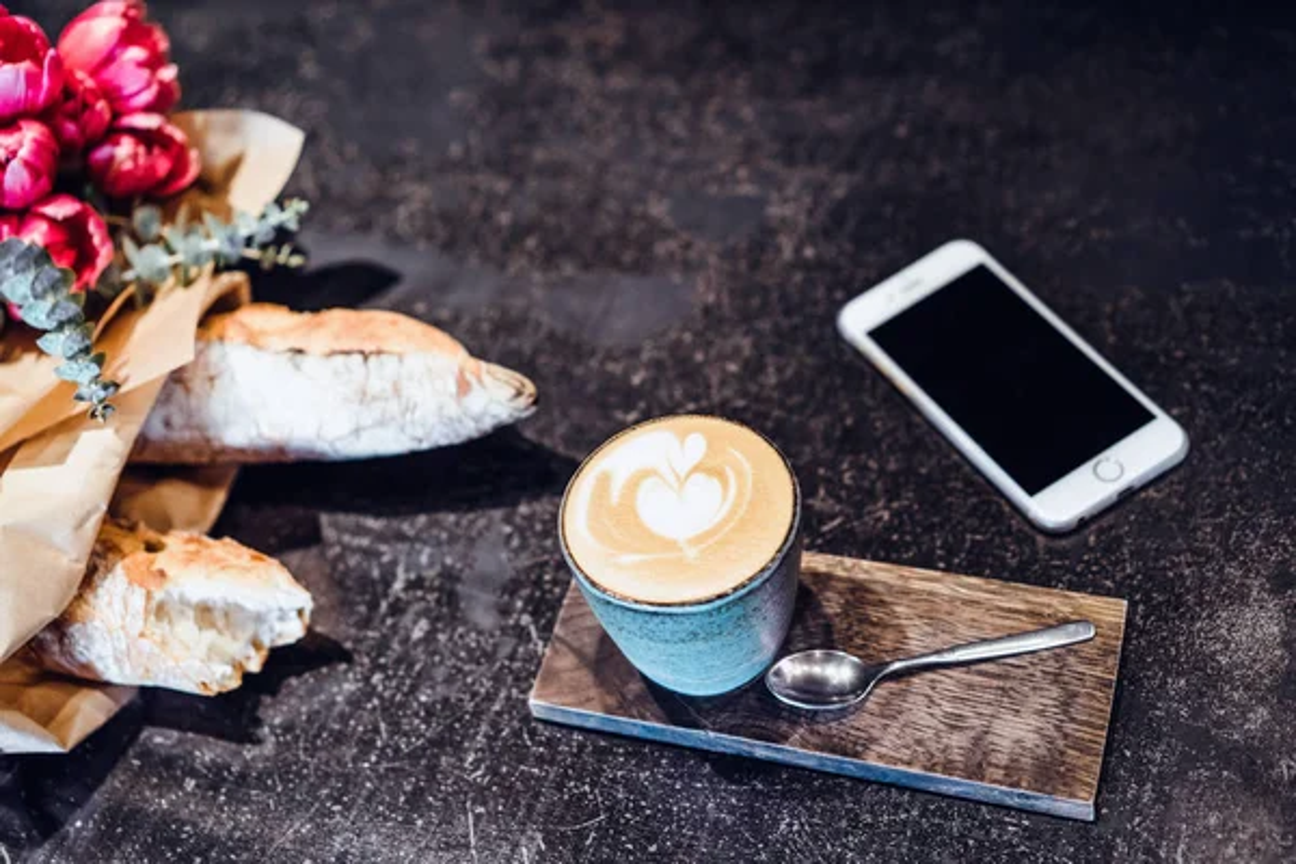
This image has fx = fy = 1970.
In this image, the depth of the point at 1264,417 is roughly 77.0 cm.
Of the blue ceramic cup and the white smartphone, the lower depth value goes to the blue ceramic cup.
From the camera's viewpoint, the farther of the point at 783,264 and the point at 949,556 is the point at 783,264.
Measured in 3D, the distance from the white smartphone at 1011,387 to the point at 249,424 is 30.4 cm.
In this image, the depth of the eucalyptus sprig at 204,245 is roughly 78.9 cm.
